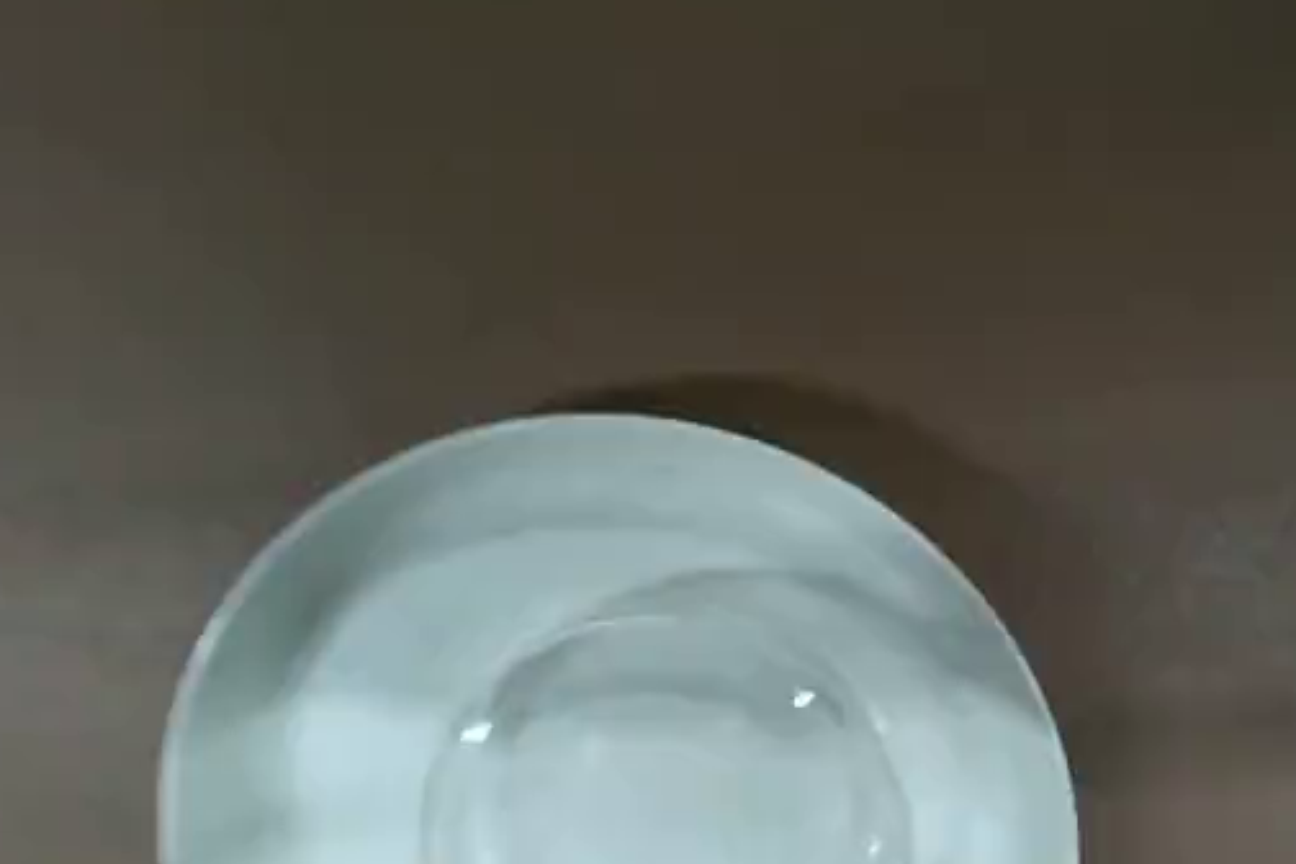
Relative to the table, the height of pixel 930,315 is 0.0 centimetres.
